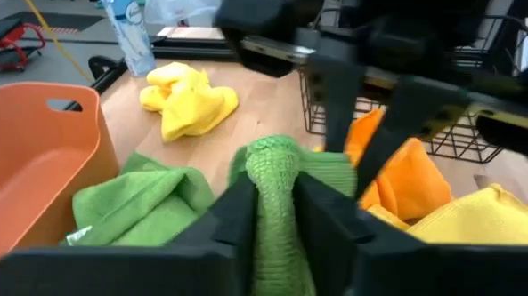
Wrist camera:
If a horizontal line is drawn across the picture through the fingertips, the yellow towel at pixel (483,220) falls below it.
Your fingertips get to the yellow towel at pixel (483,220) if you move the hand 17.6cm right, 8.1cm down and 9.3cm forward.
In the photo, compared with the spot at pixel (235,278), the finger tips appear higher.
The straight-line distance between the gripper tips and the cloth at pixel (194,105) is 34.1cm.
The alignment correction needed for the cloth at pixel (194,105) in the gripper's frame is 8.8cm left and 4.4cm down.
